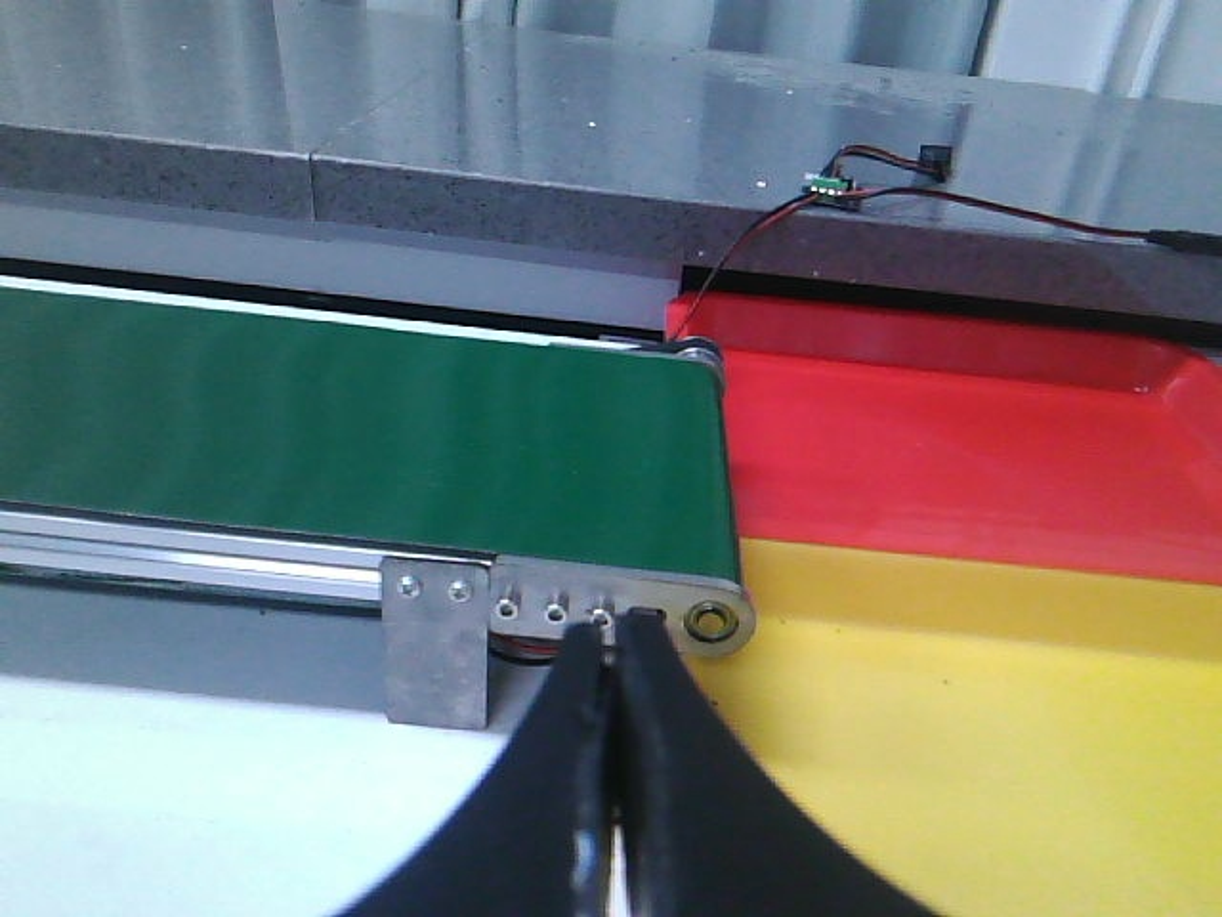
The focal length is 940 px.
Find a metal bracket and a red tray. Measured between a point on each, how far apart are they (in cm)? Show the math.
Metal bracket: pixel (434, 600), depth: about 29.2 cm
Red tray: pixel (888, 428), depth: about 52.0 cm
Offset in the image plane: about 21.7 cm
Depth offset = 52.0 - 29.2 = 22.8 cm
Total distance = sqrt(offset in the image plane^2 + depth offset^2) = sqrt(21.7^2 + 22.8^2) = 31.5 cm
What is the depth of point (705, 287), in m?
0.566
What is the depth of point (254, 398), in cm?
35.5
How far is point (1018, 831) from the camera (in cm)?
29.8
